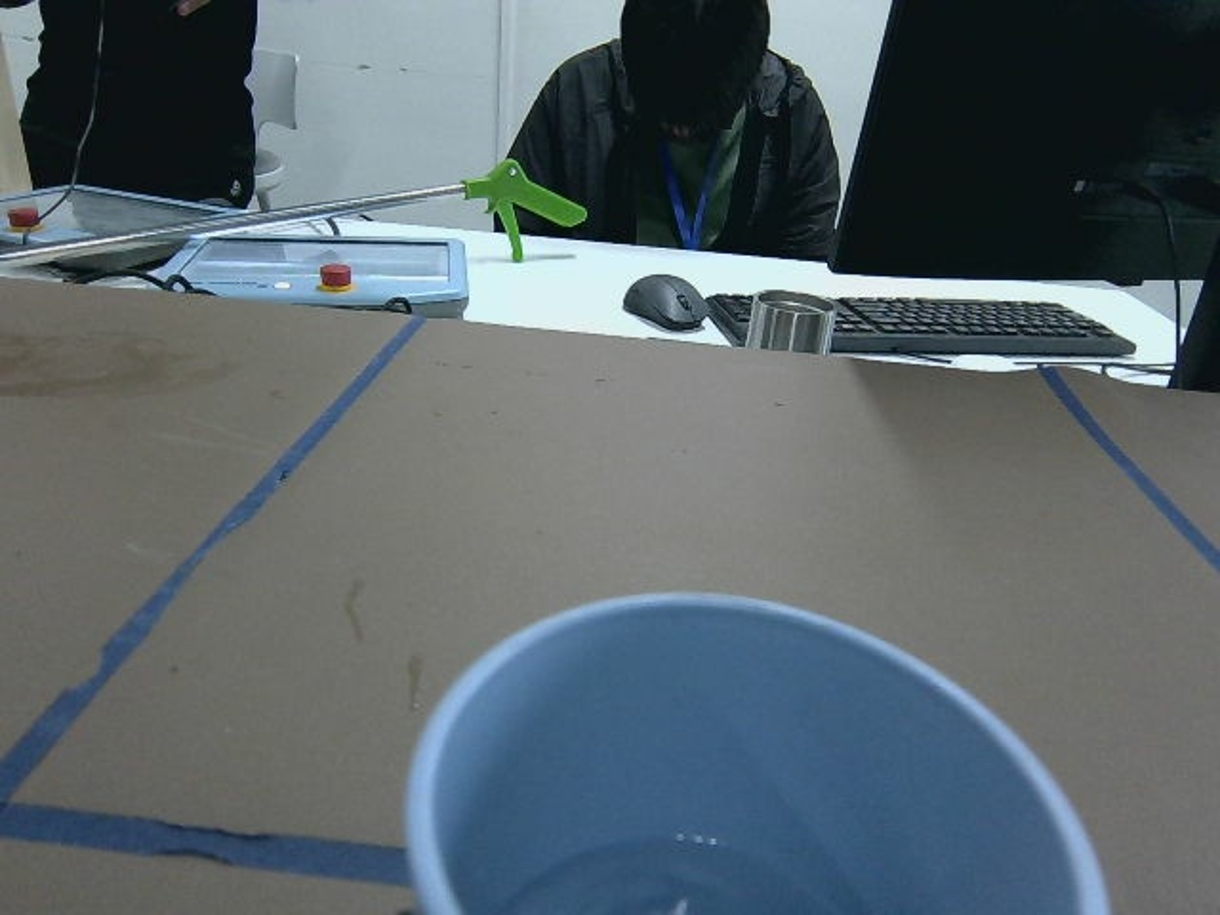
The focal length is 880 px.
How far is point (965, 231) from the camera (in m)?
0.62
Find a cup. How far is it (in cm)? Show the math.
Pixel: (793, 323)
Endpoints: (751, 318), (831, 324)
Apparent size = √((831 − 751)² + (324 − 318)²) = 80 px
True size ≈ 5.3 cm
Distance from the camera = focal length × true size / apparent size = 880 × 5.3 / 80 = 58.3 cm
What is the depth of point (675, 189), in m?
1.36
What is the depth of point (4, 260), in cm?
84.0
